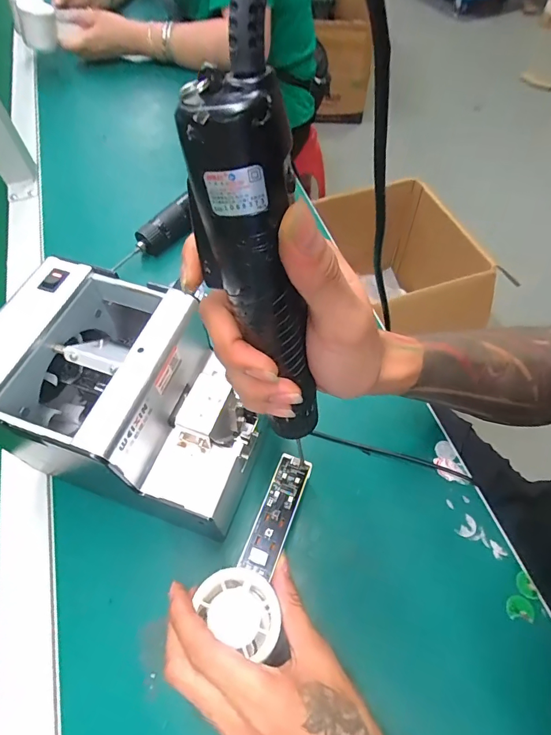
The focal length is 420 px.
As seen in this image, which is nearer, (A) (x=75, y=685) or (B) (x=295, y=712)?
(B) (x=295, y=712)

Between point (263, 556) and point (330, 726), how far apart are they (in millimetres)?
99

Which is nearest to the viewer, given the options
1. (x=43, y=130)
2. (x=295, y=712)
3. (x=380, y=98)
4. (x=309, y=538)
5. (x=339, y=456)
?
(x=380, y=98)

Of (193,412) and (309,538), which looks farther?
(309,538)

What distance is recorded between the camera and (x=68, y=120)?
0.91 m

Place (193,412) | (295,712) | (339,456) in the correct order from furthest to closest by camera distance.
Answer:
1. (339,456)
2. (193,412)
3. (295,712)

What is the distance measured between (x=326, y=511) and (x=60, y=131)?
1.00m

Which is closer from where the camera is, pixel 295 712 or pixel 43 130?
pixel 295 712

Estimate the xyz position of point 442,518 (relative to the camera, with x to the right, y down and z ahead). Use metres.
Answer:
(0.138, 0.125, 0.344)

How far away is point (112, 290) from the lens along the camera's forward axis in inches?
11.98

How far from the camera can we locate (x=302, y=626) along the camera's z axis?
26.9cm

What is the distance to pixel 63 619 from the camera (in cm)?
31.2

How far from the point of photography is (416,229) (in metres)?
1.29

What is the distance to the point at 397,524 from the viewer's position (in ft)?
1.13

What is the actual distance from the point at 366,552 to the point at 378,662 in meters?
0.07

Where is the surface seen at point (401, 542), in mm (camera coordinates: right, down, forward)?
(102, 142, 337)

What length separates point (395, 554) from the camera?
13.14 inches

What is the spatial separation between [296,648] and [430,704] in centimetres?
11.4

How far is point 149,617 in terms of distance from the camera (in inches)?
12.33

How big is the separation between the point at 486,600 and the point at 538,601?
1.44 inches

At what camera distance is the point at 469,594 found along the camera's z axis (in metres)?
0.32

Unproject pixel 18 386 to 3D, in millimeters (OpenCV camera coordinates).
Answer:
(-168, 13, 273)

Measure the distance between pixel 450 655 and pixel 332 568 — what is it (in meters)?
0.10
